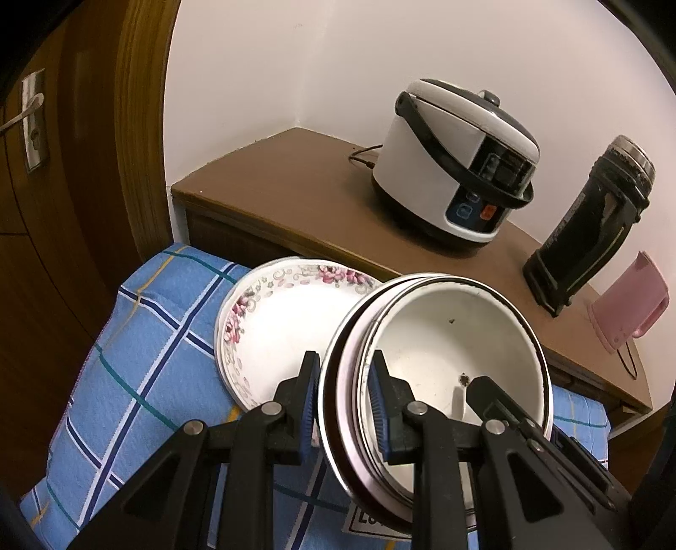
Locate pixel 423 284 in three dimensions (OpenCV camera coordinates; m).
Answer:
(0.039, -0.003, 0.119)

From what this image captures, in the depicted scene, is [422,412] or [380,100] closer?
[422,412]

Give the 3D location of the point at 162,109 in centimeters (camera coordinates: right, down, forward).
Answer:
(-18.9, -19.3, 17.4)

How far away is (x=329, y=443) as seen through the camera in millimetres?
75

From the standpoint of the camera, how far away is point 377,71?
40.6 centimetres

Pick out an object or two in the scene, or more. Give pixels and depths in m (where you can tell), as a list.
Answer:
- blue plaid cloth (138, 339): 0.183 m
- wooden cabinet (296, 190): 0.327 m
- white enamel bowl (443, 339): 0.142 m
- pink kettle (630, 314)
- white rice cooker (456, 161): 0.227 m
- floral plate (287, 321): 0.233 m

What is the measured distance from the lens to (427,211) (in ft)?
0.932

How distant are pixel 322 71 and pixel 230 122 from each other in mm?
292

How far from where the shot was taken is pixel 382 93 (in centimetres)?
44.2

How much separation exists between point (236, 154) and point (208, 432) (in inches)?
16.48

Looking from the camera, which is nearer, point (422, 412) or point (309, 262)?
point (422, 412)

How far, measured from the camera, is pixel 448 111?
0.209 m

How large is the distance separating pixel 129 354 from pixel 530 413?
0.990 feet

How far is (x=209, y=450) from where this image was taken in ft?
0.202

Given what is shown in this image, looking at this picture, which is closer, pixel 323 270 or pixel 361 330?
pixel 361 330

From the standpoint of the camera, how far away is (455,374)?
0.141 m

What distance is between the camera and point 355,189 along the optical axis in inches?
14.77
